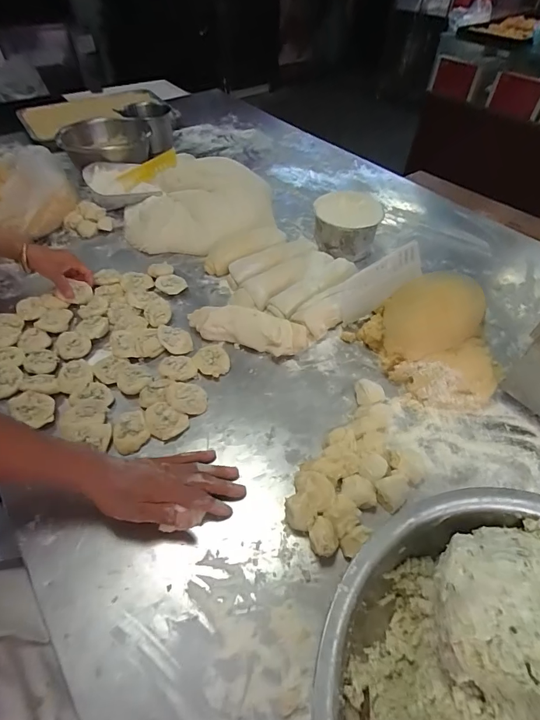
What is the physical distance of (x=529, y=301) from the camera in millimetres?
801

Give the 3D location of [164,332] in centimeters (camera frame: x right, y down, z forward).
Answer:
(-18.9, -4.8, 69.0)

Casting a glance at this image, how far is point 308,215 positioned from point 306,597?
84.3 centimetres

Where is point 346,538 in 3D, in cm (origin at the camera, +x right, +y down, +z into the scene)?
(9.3, 21.7, 47.1)

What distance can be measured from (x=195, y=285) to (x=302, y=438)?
410mm

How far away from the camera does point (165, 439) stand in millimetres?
571

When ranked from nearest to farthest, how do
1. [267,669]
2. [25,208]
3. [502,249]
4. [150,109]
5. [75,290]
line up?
[267,669] < [75,290] < [25,208] < [502,249] < [150,109]

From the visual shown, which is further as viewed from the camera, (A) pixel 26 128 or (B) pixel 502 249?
(A) pixel 26 128

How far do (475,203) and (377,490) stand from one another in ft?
4.487

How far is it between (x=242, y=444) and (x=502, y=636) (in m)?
0.368

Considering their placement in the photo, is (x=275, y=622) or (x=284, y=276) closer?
(x=275, y=622)

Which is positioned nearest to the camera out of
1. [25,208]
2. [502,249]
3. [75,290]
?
[75,290]

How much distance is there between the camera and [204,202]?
919 mm

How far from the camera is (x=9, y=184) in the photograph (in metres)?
0.902

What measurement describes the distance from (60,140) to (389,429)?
107.7 cm

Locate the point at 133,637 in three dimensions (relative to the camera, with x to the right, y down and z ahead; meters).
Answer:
(-0.147, 0.299, 0.418)

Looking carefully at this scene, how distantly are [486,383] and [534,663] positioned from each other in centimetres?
41.4

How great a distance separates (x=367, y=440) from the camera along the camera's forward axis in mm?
549

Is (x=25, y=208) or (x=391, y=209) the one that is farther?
(x=391, y=209)

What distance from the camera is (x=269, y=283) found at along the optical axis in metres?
0.770

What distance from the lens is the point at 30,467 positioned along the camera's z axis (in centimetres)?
42.9

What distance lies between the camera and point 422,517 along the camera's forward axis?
15.80 inches

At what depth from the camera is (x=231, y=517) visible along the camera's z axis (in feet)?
1.666
